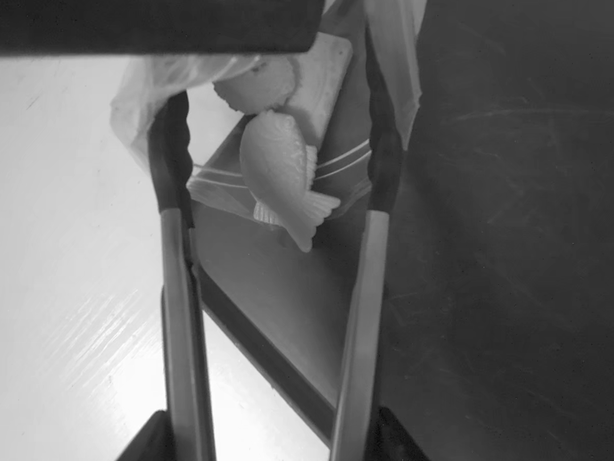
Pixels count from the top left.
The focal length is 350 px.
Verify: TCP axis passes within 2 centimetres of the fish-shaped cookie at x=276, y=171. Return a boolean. False
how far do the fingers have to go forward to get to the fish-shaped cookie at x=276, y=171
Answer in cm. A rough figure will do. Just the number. 10
